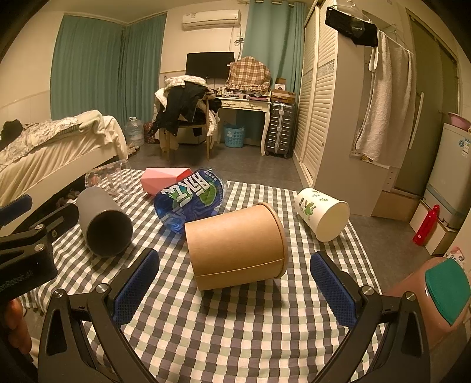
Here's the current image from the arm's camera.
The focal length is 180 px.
what depth is the blue printed cup @ x=190, y=198 at
(in cm) The depth is 22.5 centimetres.
Would a 12 centimetres slot accommodate the brown paper cup @ x=237, y=244 widthwise? yes
Could you estimate how far the white paper cup @ x=322, y=213 is from the camera (cm)? 23.1 centimetres from the camera.
depth of the brown paper cup @ x=237, y=244
(in cm) Somewhere near 15.2 centimetres.
